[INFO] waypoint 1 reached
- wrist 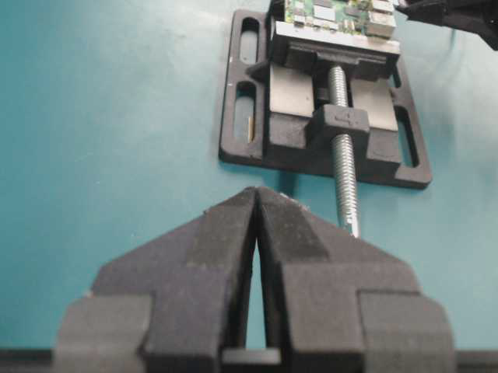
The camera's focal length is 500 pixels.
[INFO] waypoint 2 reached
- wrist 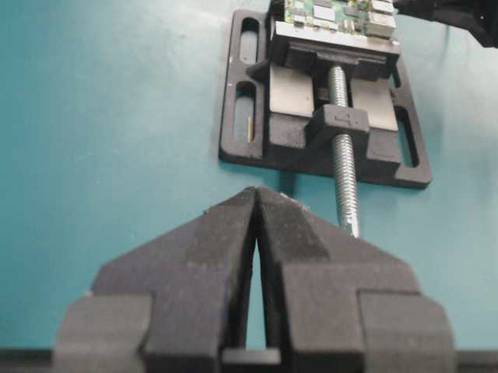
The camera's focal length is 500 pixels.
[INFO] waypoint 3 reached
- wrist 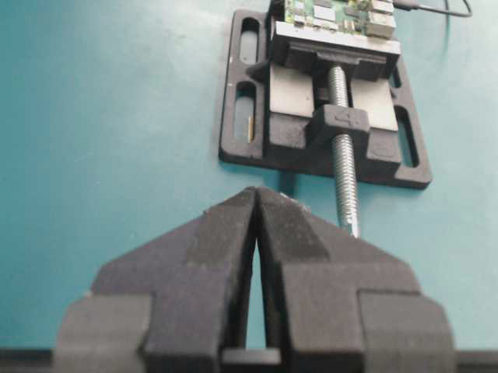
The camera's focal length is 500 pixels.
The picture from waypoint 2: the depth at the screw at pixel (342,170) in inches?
12.6 inches.
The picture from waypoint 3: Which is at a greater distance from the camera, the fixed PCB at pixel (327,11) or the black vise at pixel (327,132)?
The fixed PCB.
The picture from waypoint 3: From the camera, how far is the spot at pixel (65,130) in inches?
14.2 inches.
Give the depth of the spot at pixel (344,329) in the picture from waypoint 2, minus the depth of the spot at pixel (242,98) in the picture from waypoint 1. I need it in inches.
-13.7 inches.
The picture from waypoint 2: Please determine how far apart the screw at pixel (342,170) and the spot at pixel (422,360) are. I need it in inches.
10.2 inches.
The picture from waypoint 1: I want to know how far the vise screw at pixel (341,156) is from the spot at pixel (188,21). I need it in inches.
9.1 inches.
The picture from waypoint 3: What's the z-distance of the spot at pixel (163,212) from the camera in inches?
13.0 inches.
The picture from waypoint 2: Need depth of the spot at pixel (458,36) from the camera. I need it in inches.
21.4 inches.
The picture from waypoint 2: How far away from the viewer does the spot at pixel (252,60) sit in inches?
17.9 inches.
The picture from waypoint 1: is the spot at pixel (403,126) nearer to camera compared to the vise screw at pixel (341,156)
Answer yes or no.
No.
